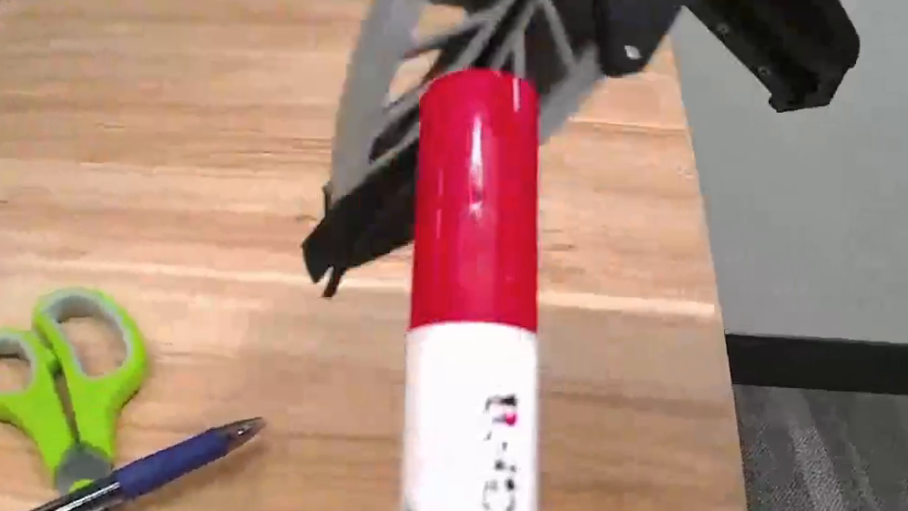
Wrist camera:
Prompt: If you tore the picture into two strips with a vertical tear separating the scissors from the red cap seen at (481, 116), which strip would the scissors be on, the left or right strip?
Response: left

Prompt: From the viewpoint of someone standing in front of the camera but facing away from the lens, on which side, left or right, does the red cap seen at (481, 116) sit relative to the scissors?
Response: right

